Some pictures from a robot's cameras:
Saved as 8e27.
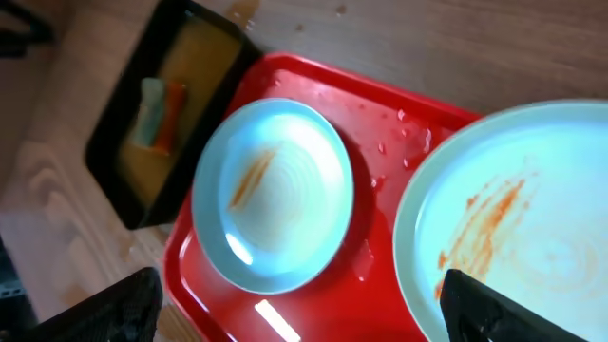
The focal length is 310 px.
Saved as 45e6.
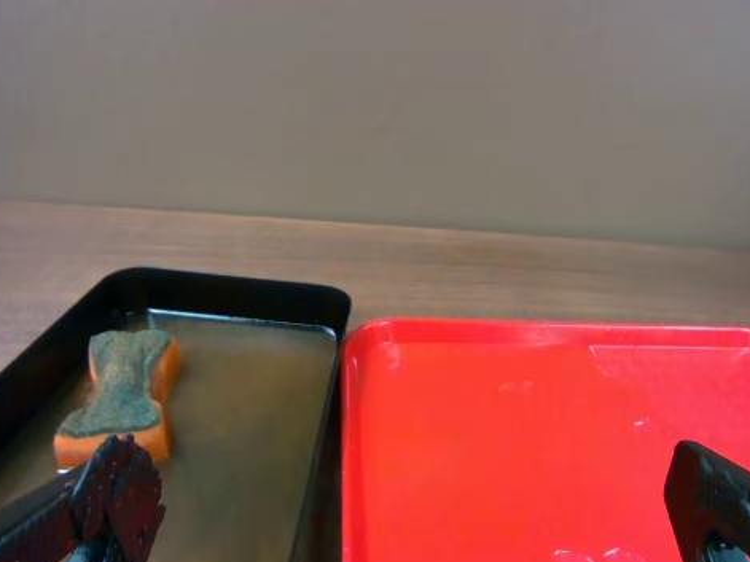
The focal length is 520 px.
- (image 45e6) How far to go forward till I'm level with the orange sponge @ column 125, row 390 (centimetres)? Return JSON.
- {"result_cm": 16.9}
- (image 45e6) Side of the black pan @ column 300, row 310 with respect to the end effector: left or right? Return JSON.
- {"result": "left"}
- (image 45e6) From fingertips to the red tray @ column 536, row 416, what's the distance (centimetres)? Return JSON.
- {"result_cm": 28.2}
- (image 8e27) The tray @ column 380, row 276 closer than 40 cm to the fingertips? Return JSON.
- {"result": true}
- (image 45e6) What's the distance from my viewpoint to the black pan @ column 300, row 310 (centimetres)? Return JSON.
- {"result_cm": 40.9}
